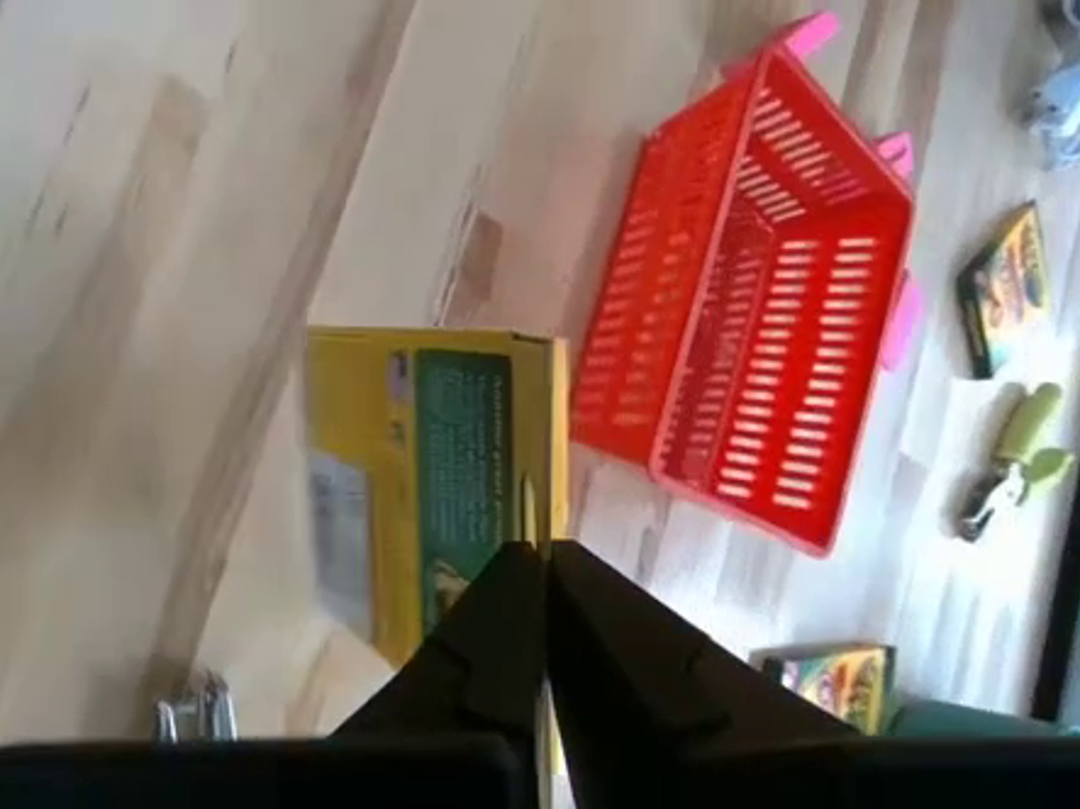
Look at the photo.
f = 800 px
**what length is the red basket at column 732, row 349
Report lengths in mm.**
162 millimeters.

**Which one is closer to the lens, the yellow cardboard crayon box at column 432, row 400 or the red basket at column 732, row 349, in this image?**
the yellow cardboard crayon box

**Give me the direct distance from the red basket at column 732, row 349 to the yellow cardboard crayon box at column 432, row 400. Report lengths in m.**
Straight line: 0.233 meters.

